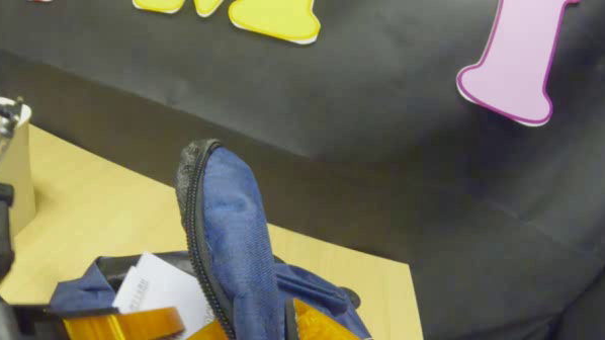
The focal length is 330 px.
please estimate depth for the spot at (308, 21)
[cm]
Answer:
45.0
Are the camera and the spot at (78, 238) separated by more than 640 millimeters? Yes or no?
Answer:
no
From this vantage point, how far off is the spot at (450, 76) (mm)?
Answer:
418
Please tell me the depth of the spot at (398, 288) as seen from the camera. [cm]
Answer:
53.1
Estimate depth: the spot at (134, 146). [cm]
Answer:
58.8
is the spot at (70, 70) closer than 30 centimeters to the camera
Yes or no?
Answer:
no
